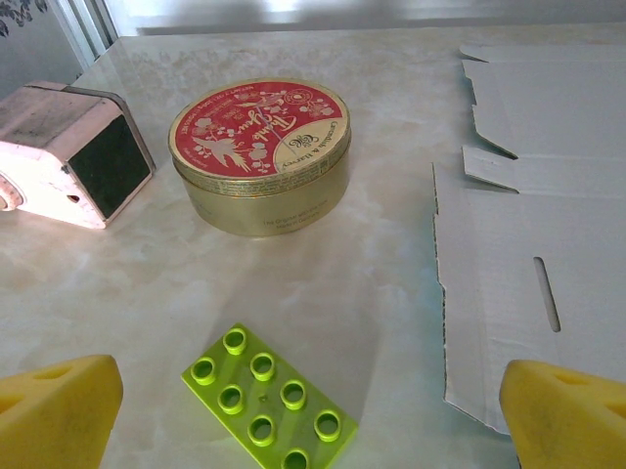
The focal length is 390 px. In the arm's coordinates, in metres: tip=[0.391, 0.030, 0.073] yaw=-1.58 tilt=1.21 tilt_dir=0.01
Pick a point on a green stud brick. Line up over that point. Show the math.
Green stud brick: at (277, 414)
Where the gripper would land: (314, 438)
Error right in the picture ≈ -0.013 m
Error up in the picture ≈ 0.008 m
Picture right, in the arm's axes = (cos(yaw), sin(yaw)) = (cos(-1.58), sin(-1.58)) = (-0.009, -1.000)
Picture up, in the arm's axes = (-sin(yaw), cos(yaw)) = (1.000, -0.009)
Move = error right × picture right + error up × picture up = -0.013 × (-0.009, -1.000) + 0.008 × (1.000, -0.009) = (0.008, 0.013) m
Goal = tip + move = (0.391, 0.030) + (0.008, 0.013) = (0.399, 0.043) m
Distance to move = √(0.008² + 0.013²) = 0.015 m
Lined up to begin with (within 0.02 m)? 0.015 < 0.02, so yes
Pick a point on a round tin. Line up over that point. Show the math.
Round tin: at (259, 147)
Where the gripper would land: (314, 438)
Error right in the picture ≈ -0.026 m
Error up in the picture ≈ 0.127 m
Picture right, in the arm's axes = (cos(yaw), sin(yaw)) = (cos(-1.58), sin(-1.58)) = (-0.009, -1.000)
Picture up, in the arm's axes = (-sin(yaw), cos(yaw)) = (1.000, -0.009)
Move = error right × picture right + error up × picture up = -0.026 × (-0.009, -1.000) + 0.127 × (1.000, -0.009) = (0.127, 0.025) m
Goal = tip + move = (0.391, 0.030) + (0.127, 0.025) = (0.518, 0.055) m
Distance to move = √(0.127² + 0.025²) = 0.129 m
Lined up to begin with (within 0.02 m)? 0.129 ≥ 0.02, so no
